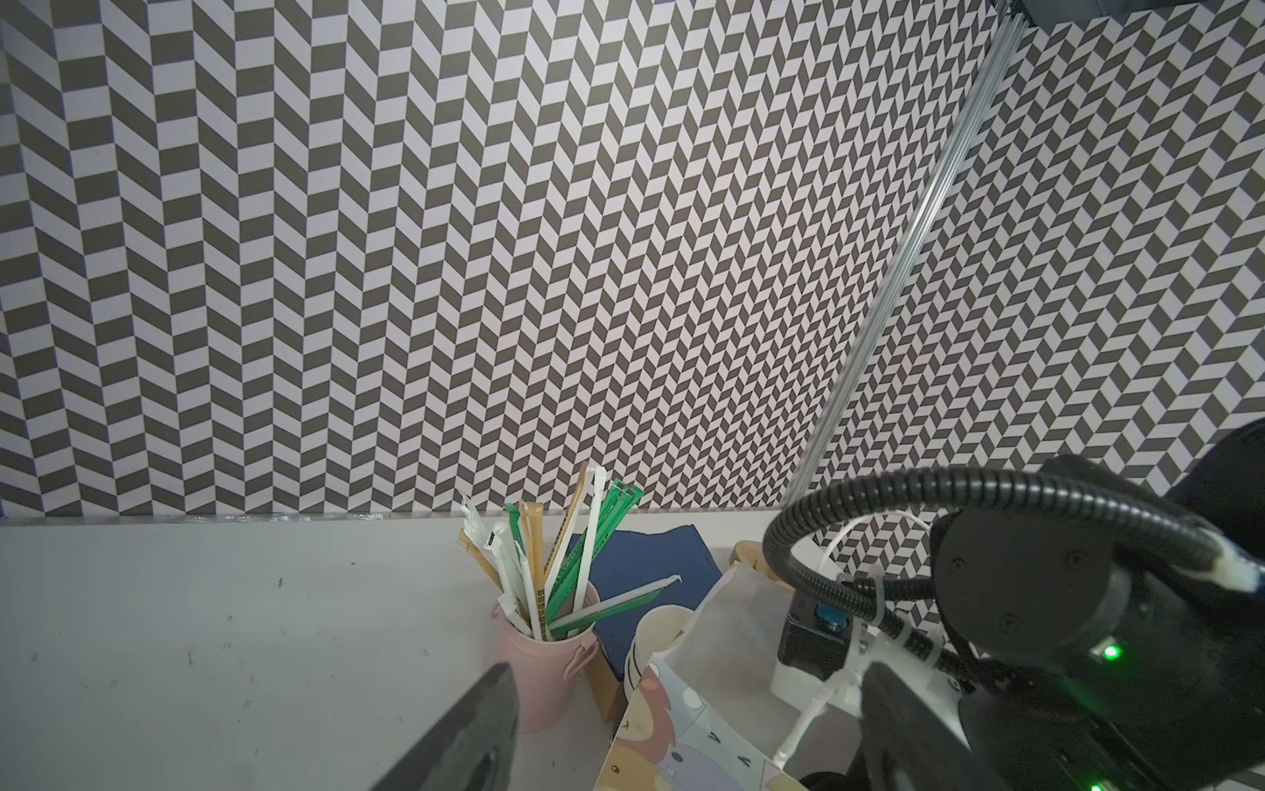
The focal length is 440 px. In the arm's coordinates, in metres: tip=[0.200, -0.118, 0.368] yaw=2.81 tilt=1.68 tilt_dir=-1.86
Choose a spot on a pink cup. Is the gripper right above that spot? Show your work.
Pink cup: pixel (547, 666)
Going straight down, the gripper lands: below the picture
Error right in the picture: about -0.024 m
Error up in the picture: about 0.232 m
Picture right, in the arm's axes = (cos(yaw), sin(yaw)) = (cos(2.81), sin(2.81)) = (-0.946, 0.326)
Picture up, in the arm's axes = (-sin(yaw), cos(yaw)) = (-0.326, -0.946)
Move = error right * picture right + error up * picture up = -0.024 * (-0.946, 0.326) + 0.232 * (-0.326, -0.946) = (-0.053, -0.227) m
Goal = tip + move = (0.200, -0.118) + (-0.053, -0.227) = (0.147, -0.345) m
Distance to move = sqrt((-0.053)^2 + (-0.227)^2) = 0.233 m
Lined up (within 0.02 m)? 0.233 >= 0.02, so no
